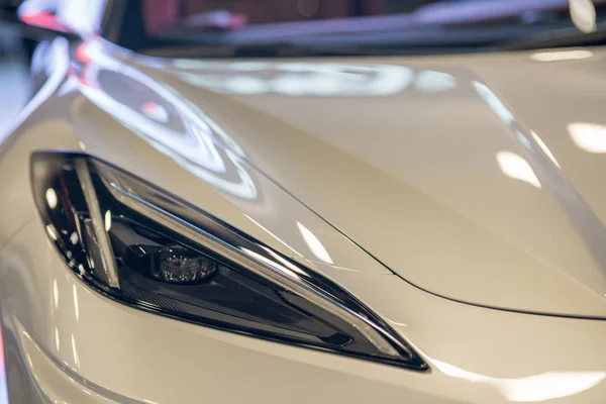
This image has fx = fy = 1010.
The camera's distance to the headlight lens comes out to 122 cm.
